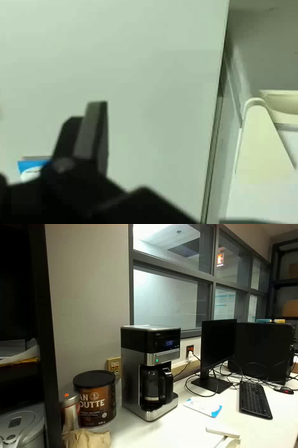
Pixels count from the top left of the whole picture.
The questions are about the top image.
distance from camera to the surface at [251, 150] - 0.598 m.
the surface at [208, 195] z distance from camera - 0.855 m.
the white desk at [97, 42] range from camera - 0.706 m.
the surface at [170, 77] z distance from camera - 0.728 m.
